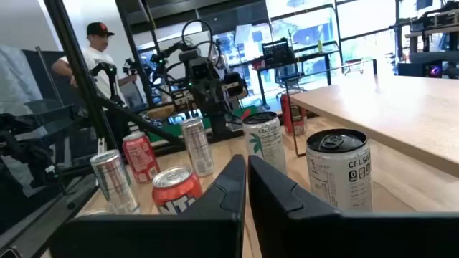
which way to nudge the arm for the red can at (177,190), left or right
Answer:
Left, no doubt.
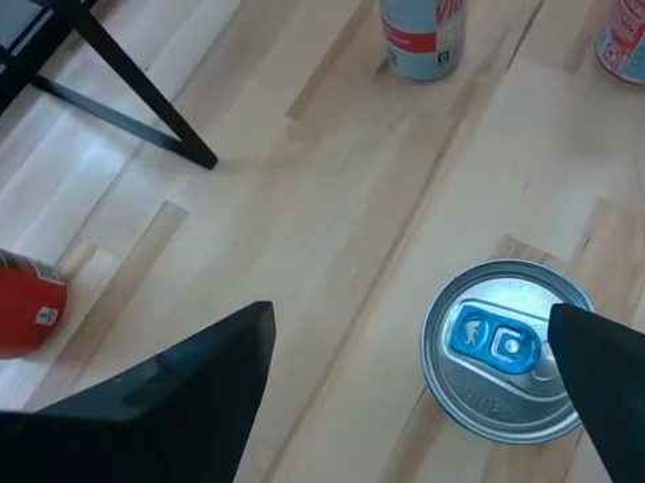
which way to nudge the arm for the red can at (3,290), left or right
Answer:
Left, no doubt.
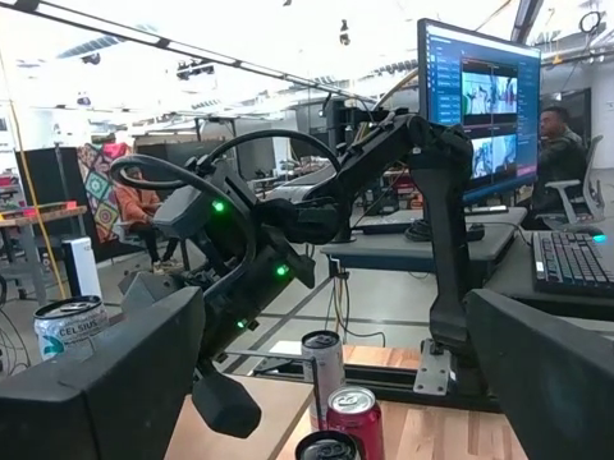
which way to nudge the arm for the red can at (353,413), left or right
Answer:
Right, no doubt.
